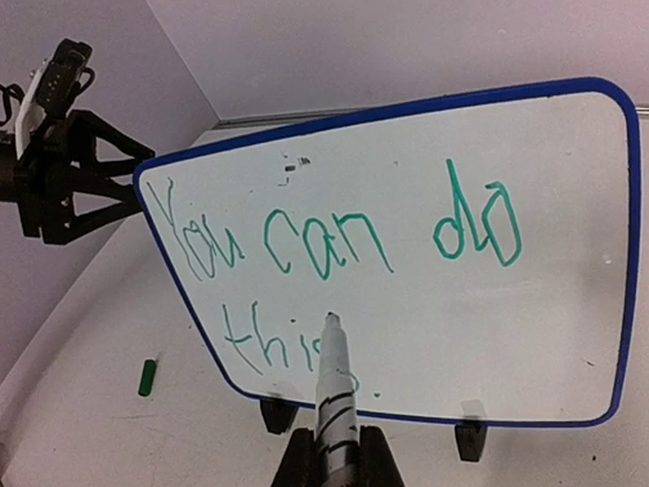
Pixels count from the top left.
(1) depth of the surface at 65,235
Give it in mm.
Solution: Roughly 304 mm.
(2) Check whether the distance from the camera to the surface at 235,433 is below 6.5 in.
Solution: No
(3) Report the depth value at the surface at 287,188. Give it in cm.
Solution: It's about 23.4 cm away.
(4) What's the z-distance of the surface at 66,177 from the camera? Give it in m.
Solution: It's about 0.281 m away.
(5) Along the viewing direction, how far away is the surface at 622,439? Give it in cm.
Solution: It's 22.9 cm away.
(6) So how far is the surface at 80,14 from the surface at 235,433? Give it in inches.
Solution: Best guess: 28.0 in.
